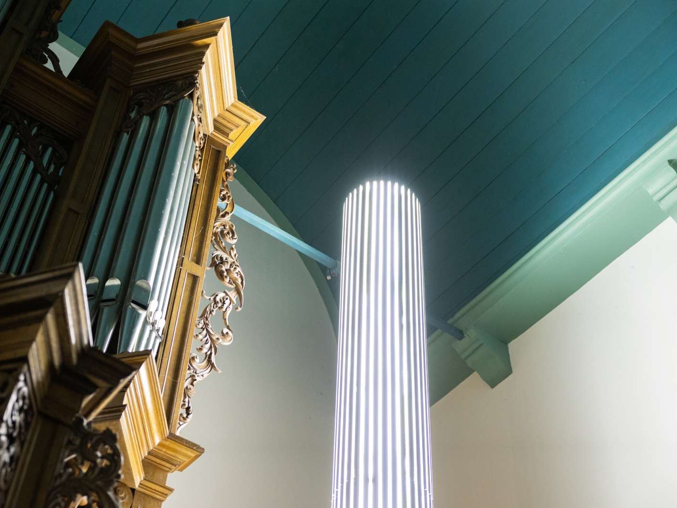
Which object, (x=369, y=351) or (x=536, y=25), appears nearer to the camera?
(x=369, y=351)

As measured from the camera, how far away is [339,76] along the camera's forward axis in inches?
209

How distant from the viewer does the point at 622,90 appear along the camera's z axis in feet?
15.9

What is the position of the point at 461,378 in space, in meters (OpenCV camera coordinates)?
(0.88, 0.89, 5.67)

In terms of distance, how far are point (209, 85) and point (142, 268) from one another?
1471 millimetres

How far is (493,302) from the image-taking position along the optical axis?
17.7ft

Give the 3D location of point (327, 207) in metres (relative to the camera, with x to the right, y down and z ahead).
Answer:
(-0.08, -0.34, 5.81)

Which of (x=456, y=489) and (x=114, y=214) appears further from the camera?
(x=456, y=489)

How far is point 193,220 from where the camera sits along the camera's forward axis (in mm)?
3889

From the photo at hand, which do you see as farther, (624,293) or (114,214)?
(624,293)

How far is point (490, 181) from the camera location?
209 inches

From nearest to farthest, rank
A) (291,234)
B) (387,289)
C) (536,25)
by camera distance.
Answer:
(387,289), (536,25), (291,234)

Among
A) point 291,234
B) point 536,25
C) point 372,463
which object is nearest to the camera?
point 372,463

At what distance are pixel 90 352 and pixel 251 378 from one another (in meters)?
3.43

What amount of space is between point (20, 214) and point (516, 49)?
10.3 feet

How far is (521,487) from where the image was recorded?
190 inches

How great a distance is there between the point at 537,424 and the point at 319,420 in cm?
146

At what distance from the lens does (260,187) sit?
601 cm

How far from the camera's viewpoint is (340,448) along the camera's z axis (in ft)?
11.0

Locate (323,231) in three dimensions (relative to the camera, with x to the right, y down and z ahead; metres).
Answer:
(-0.11, -0.17, 5.88)

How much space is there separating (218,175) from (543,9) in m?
2.22

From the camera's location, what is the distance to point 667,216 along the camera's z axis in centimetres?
488

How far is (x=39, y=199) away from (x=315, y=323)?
9.33 feet
